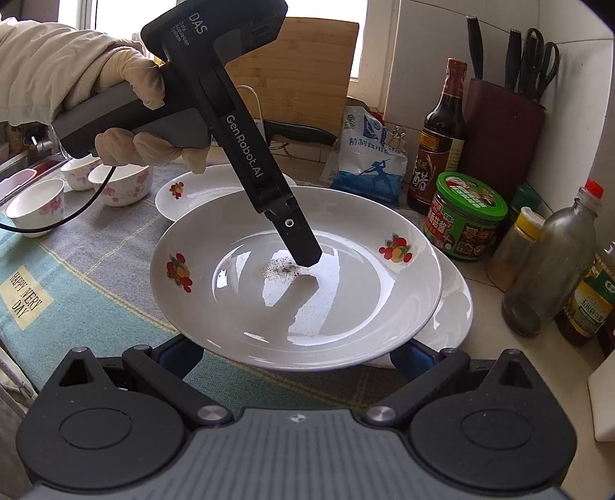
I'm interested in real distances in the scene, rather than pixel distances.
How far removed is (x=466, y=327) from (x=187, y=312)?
7.86 inches

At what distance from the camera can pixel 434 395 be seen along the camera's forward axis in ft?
0.206

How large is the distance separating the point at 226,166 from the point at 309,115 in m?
0.169

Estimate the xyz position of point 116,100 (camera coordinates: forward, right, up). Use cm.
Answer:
(13.9, -12.0, 10.9)

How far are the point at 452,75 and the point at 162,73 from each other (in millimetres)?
370

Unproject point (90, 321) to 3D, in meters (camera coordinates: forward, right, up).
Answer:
(0.209, -0.189, -0.053)

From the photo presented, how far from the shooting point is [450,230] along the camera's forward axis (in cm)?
31.3

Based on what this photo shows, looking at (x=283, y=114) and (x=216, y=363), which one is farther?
(x=283, y=114)

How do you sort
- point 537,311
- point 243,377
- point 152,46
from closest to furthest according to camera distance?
point 152,46, point 243,377, point 537,311

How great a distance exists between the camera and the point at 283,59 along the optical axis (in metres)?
0.415

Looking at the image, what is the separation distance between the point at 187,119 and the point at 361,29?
0.532 metres

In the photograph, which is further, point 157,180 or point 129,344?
point 157,180

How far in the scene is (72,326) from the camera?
0.658ft

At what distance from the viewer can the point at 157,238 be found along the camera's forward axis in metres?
0.310

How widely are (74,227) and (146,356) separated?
1.213 feet

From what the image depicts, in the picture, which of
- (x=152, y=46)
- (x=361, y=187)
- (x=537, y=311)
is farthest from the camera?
(x=361, y=187)

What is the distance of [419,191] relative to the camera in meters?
0.399

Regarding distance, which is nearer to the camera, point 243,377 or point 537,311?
point 243,377

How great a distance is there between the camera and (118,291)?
241 mm

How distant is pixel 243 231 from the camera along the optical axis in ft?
0.650

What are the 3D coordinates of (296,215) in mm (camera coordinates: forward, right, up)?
(148, 0, 25)

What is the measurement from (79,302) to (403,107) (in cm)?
55.6

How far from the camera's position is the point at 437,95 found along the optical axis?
393 mm
